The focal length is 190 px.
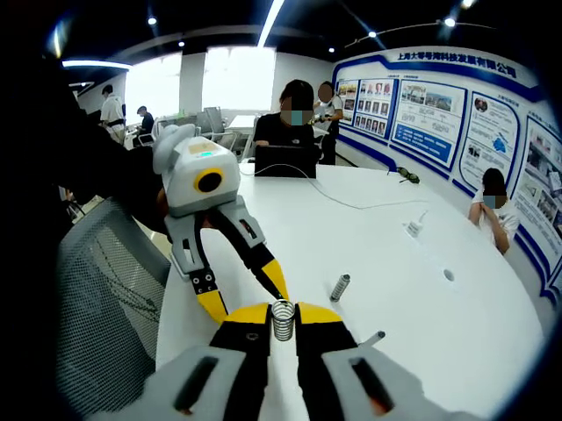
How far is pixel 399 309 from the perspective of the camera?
243 millimetres

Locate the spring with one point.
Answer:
(281, 320)

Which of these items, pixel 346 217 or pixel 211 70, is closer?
pixel 346 217

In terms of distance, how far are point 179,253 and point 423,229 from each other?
61.4cm

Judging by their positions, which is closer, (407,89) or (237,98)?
(407,89)

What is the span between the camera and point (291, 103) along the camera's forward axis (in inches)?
33.87

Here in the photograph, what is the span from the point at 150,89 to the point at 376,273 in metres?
5.466

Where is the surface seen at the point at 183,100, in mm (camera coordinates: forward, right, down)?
(3380, -2465, -2861)

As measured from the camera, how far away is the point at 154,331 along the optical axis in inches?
7.79

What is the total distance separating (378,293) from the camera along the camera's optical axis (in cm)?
27.4

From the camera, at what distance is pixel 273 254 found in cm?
34.0

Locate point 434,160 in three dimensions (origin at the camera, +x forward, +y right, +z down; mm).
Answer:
(1636, 1849, -688)

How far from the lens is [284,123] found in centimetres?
100.0

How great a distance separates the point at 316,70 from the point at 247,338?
5207mm

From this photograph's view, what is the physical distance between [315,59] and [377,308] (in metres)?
5.237

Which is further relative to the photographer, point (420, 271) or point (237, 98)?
point (237, 98)

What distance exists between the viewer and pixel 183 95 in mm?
3300

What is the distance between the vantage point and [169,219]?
0.525ft
